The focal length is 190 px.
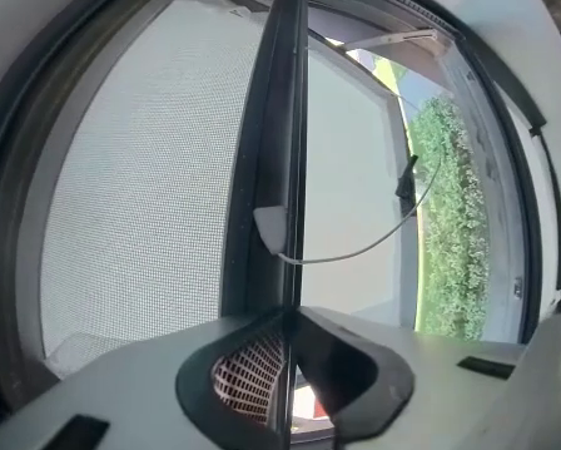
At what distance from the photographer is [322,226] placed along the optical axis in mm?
357

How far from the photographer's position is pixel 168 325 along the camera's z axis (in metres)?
0.222

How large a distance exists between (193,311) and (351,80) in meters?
0.693

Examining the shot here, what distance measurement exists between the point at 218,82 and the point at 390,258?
0.564 metres

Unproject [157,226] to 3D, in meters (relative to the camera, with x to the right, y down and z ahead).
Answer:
(-0.165, 0.003, 0.231)

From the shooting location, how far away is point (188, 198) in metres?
0.253

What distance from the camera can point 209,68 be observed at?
0.907ft

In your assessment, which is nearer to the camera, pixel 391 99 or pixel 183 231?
pixel 183 231

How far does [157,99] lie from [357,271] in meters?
0.498

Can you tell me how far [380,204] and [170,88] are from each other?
0.521m

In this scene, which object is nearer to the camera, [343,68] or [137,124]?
[137,124]

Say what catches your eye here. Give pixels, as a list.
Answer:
- thin cord (357, 253)

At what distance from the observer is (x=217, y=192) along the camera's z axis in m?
0.273

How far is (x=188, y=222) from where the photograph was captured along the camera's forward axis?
0.251 metres

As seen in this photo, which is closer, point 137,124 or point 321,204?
point 137,124

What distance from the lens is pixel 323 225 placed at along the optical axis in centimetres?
35.9

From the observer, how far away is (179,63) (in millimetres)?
251

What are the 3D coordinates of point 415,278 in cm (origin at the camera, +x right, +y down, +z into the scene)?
(37.0, 15.5, 44.6)
